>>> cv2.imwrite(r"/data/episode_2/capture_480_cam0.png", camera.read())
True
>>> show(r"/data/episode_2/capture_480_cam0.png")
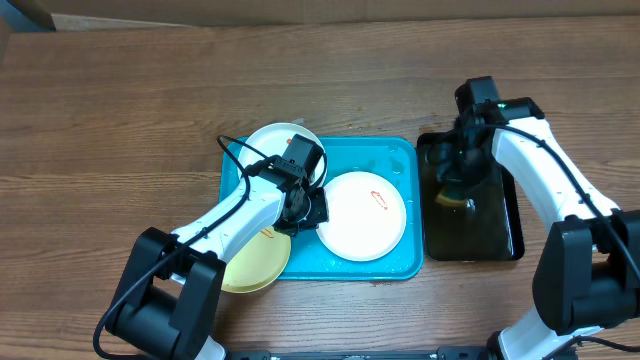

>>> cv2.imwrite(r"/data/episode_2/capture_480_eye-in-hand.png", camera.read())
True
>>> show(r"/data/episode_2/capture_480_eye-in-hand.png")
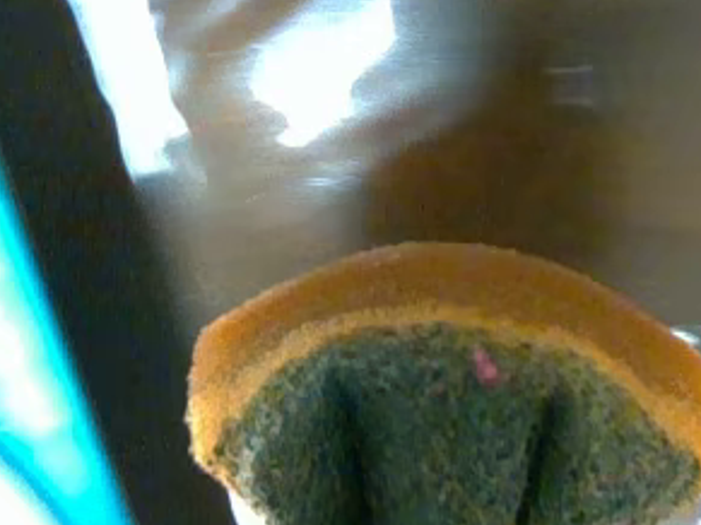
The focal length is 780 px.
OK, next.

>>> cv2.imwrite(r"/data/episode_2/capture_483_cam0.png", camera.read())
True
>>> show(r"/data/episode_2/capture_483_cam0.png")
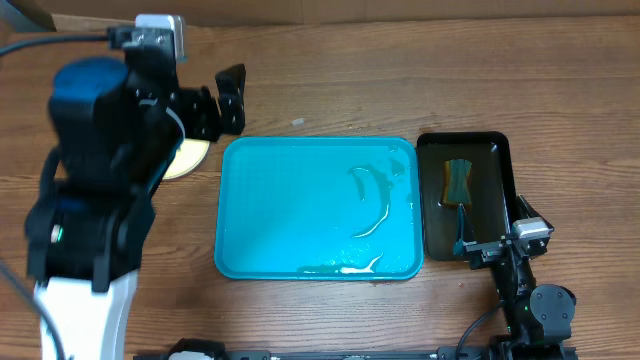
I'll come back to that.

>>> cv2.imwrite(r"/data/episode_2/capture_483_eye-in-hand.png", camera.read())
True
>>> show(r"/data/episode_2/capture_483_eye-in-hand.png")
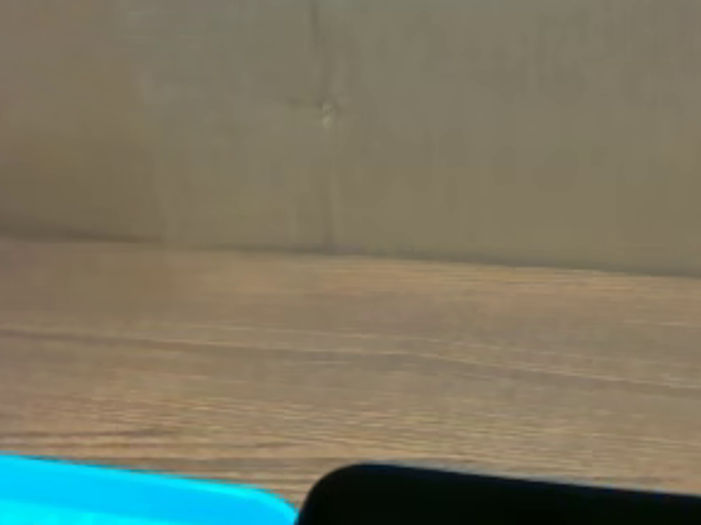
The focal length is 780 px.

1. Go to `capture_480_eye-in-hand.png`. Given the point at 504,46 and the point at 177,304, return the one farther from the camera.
The point at 177,304
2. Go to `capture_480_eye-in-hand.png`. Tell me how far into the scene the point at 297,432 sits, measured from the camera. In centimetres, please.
7.6 centimeters
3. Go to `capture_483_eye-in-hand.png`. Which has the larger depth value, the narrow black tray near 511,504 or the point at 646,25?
The point at 646,25
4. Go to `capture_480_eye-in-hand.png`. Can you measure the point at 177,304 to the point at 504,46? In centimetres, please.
8.0 centimeters
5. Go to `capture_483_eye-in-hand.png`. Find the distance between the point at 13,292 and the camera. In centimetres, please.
61.9 centimeters
